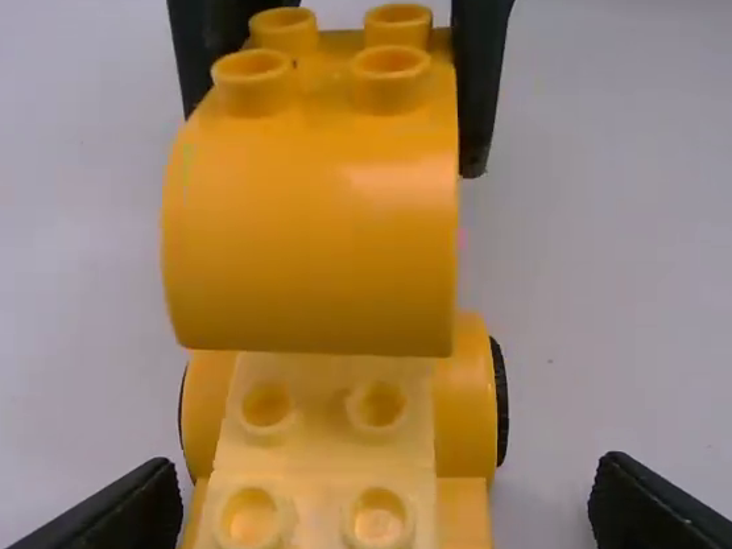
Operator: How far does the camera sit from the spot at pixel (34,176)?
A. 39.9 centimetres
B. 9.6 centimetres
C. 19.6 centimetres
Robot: C. 19.6 centimetres
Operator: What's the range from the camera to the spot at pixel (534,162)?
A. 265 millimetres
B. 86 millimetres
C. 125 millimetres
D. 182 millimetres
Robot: D. 182 millimetres
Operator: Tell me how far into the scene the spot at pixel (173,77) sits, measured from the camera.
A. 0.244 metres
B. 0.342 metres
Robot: A. 0.244 metres
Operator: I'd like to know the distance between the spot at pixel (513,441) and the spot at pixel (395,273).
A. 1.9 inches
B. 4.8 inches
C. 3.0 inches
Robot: C. 3.0 inches
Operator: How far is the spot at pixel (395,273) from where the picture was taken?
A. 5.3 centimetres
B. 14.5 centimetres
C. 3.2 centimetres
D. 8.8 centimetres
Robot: A. 5.3 centimetres
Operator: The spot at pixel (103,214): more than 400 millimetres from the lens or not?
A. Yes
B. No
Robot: B. No
